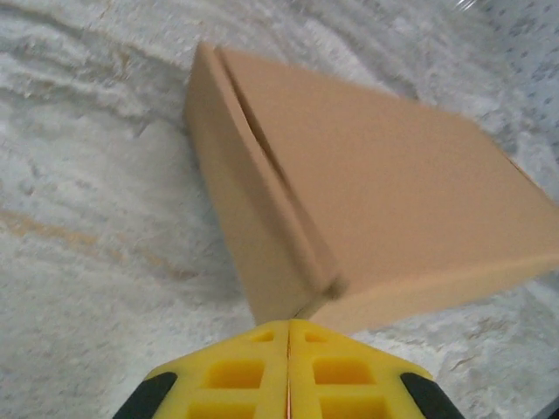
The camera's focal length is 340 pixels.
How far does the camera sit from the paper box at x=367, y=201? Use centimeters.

15.1 centimeters

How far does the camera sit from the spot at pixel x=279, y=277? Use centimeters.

13.3 centimeters

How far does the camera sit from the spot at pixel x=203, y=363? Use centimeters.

6.7 centimeters

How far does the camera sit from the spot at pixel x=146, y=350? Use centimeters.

16.5 centimeters

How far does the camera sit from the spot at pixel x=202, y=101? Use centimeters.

18.9 centimeters

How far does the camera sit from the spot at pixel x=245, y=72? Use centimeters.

18.2 centimeters

